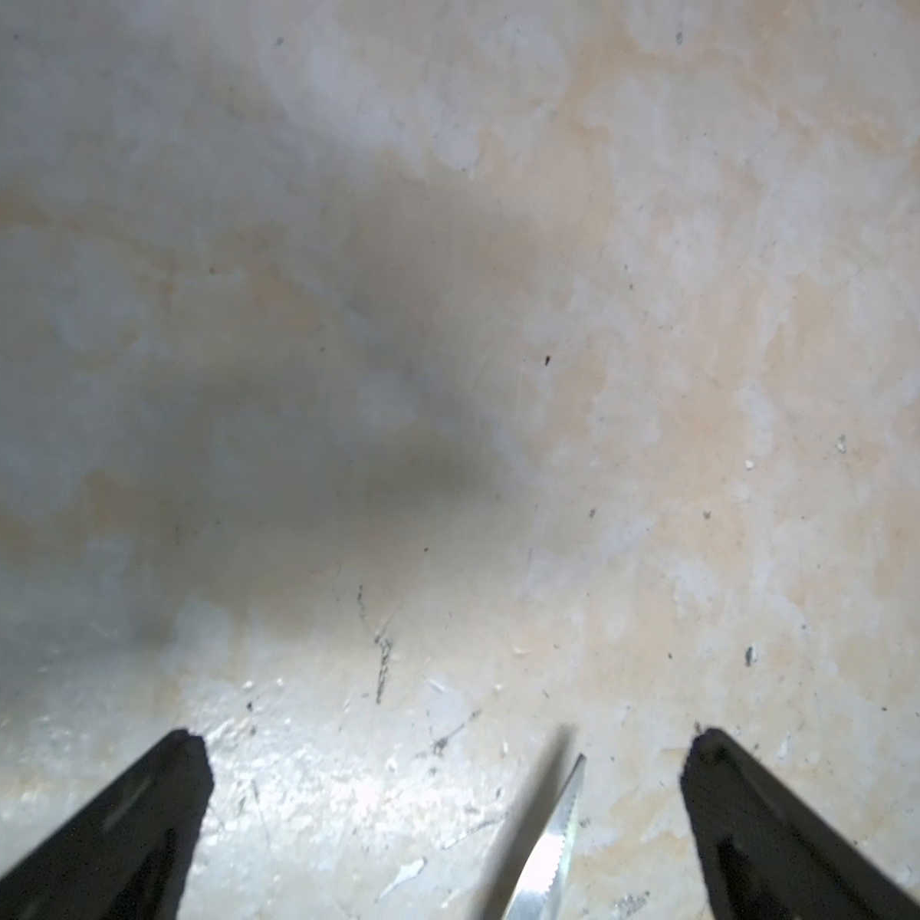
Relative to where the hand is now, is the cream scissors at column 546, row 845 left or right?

right

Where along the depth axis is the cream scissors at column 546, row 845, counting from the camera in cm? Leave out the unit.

15.1

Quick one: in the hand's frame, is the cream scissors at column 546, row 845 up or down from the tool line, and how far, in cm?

down by 7.5

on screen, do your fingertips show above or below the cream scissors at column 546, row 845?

above

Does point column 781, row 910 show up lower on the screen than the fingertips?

yes

